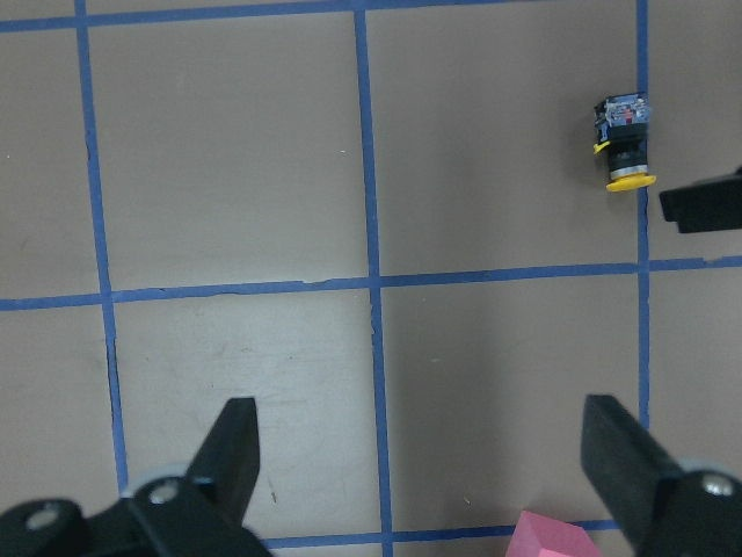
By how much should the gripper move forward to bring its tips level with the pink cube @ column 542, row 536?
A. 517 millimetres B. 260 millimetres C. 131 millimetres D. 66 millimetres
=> B
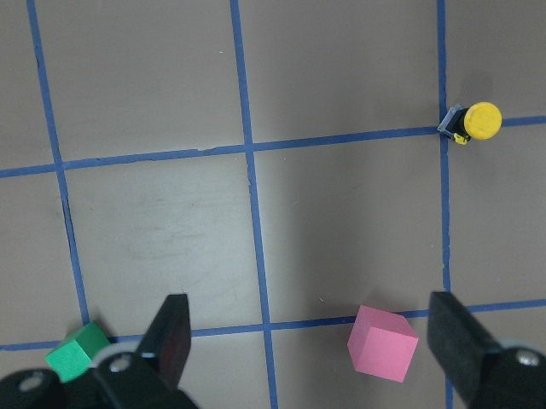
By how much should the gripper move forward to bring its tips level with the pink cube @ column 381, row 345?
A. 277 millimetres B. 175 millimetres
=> A
